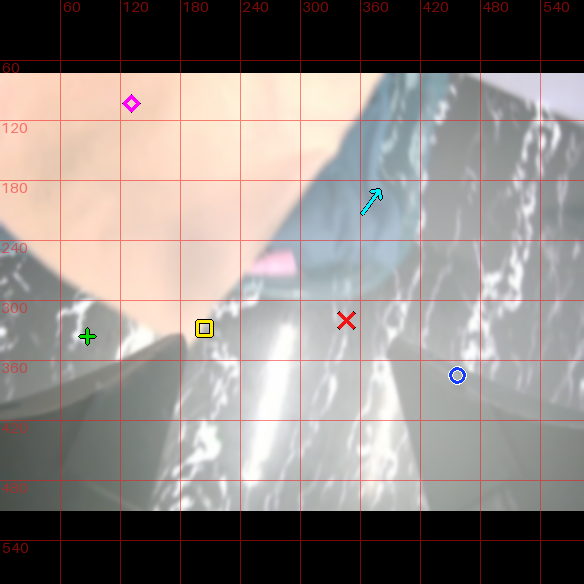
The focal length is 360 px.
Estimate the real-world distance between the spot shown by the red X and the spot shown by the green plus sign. About 23.4 cm.
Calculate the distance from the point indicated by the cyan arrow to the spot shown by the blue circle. Roughly 19.7 cm in a straight line.
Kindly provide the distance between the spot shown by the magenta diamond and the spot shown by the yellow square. Straight line: 19.0 cm.
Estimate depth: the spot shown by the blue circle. It's about 10.4 cm away.
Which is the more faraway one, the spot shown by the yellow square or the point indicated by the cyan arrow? Looks like the spot shown by the yellow square.
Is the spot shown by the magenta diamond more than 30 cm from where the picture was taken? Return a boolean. False
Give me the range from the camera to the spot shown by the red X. Somewhere near 35.0 cm.
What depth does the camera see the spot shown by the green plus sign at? 30.2 cm, roughly.
